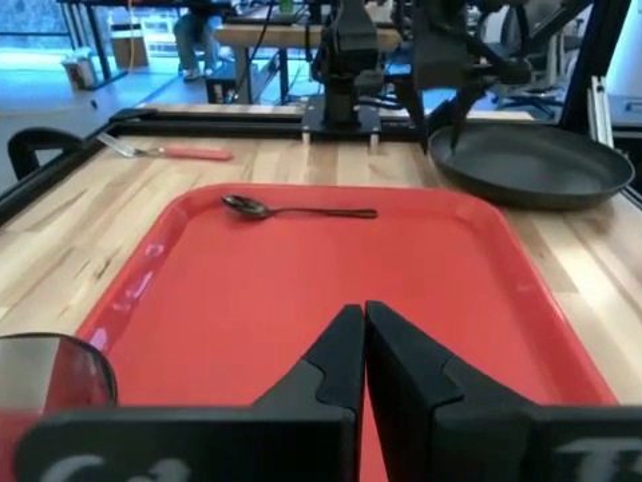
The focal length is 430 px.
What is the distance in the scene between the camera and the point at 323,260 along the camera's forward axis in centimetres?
43.5

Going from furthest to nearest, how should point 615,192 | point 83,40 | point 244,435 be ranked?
point 83,40 > point 615,192 > point 244,435

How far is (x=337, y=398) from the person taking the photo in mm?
61

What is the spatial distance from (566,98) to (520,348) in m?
0.55

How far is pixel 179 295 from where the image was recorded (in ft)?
1.26

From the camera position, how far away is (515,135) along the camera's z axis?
27.85 inches

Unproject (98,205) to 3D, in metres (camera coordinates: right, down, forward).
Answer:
(-0.269, -0.043, 0.522)

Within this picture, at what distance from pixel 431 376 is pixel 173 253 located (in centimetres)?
40.7

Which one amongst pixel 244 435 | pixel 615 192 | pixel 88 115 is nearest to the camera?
pixel 244 435

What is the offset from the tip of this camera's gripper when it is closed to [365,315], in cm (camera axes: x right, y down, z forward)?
(0.0, -0.3, -1.1)

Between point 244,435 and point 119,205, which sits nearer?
point 244,435

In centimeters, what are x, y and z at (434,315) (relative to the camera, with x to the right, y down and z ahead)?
(9.6, 6.3, 36.8)

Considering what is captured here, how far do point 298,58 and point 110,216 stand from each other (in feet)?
10.23

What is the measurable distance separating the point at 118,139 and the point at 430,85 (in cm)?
49.6

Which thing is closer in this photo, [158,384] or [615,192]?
[158,384]

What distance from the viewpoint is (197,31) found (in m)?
4.27

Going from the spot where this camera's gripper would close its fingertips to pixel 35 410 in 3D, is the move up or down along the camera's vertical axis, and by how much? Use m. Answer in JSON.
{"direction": "down", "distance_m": 0.055}

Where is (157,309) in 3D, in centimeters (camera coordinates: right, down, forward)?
(-13.9, 5.9, 36.7)

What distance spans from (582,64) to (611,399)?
1.959ft

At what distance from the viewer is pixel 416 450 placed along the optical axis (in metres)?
0.07

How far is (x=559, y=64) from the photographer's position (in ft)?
11.46

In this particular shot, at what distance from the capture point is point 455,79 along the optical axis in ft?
1.38

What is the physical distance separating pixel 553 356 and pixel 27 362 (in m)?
0.33

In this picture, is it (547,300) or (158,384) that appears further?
(547,300)

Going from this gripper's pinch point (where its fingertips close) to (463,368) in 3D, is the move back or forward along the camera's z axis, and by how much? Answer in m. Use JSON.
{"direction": "back", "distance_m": 0.039}

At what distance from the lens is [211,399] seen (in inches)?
11.48

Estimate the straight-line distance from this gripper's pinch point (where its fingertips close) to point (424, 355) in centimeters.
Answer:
3.5
